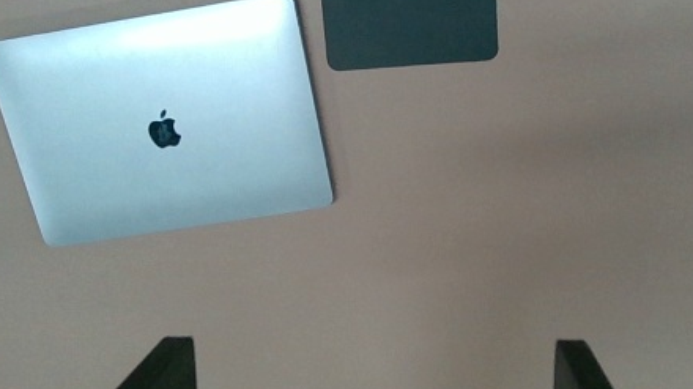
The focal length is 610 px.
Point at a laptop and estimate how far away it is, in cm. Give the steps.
Pixel: (164, 122)
Endpoints: (14, 148), (312, 98)
Span in the image = √((312 − 14)² + (148 − 98)²) = 302 px
Real span ≈ 30.5 cm
Distance = focal length × real span ÷ span in the image = 610 × 30.5 ÷ 302 = 61.6 cm
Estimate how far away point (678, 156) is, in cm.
61.5
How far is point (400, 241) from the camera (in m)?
0.636
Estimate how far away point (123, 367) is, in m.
0.669
